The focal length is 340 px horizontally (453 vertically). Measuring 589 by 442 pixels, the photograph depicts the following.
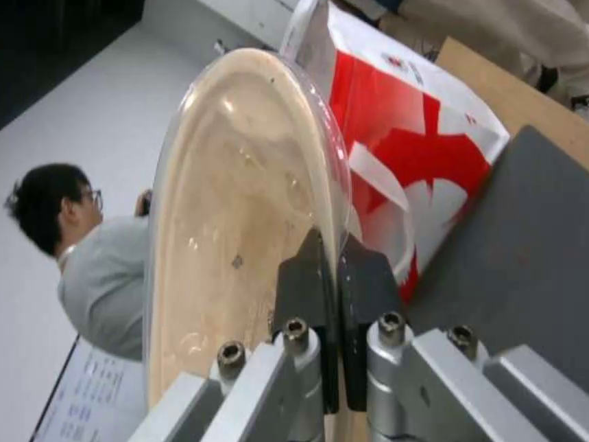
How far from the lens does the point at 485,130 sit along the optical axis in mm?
420

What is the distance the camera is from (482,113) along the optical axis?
1.453 ft

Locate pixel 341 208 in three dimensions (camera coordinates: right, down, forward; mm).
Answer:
(18, -4, 131)

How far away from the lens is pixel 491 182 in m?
0.435

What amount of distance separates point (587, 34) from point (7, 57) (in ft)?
15.358

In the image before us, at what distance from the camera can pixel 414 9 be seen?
963 mm

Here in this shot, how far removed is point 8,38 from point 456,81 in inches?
186.08

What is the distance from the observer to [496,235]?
0.408 meters

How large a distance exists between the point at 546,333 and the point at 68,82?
15.290 feet

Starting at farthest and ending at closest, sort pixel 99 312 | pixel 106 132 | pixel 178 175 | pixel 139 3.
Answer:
pixel 139 3, pixel 106 132, pixel 99 312, pixel 178 175

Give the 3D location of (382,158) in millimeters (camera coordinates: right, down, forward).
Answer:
(105, -56, 395)

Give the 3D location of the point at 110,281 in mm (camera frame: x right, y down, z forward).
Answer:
(-502, 123, 913)

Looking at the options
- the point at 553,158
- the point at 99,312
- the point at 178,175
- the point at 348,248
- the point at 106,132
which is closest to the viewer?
the point at 348,248

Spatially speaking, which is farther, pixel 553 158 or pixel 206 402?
pixel 553 158

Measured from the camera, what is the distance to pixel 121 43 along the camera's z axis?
463.8 centimetres

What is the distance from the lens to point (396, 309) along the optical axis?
0.099 meters

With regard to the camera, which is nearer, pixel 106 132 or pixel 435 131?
pixel 435 131

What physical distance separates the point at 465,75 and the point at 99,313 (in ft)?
3.254

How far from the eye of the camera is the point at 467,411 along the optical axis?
0.064m

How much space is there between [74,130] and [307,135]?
13.641ft

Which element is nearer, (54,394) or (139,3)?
(54,394)

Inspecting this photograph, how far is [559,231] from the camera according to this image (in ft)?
1.109

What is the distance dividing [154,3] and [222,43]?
1029 millimetres
